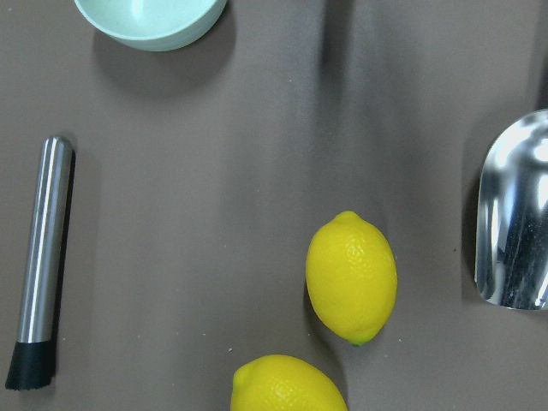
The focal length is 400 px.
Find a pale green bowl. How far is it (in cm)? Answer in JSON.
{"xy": [145, 25], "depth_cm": 36.3}
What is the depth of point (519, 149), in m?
0.301
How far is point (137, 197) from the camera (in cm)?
34.7
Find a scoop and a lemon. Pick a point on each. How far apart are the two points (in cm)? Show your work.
Scoop: pixel (512, 201), depth ≈ 30.3 cm
Lemon: pixel (351, 265), depth ≈ 26.2 cm
Gap in the image plane ≈ 13.8 cm
Depth gap = 30.3 - 26.2 = 4.1 cm
Straight-line distance = √(gap in the image plane² + depth gap²) = √(13.8² + 4.1²) = 14.4 cm
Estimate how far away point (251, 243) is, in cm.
33.3
